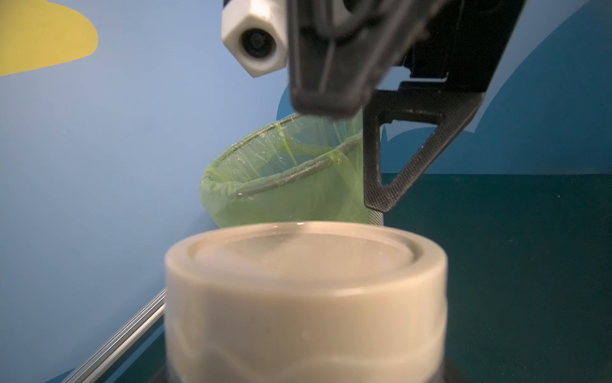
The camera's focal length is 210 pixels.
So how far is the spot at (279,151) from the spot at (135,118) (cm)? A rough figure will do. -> 28
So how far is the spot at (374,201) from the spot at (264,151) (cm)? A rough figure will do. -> 31
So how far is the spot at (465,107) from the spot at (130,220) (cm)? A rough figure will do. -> 53
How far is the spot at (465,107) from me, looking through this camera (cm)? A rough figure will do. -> 11
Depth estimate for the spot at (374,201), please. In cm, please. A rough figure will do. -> 13
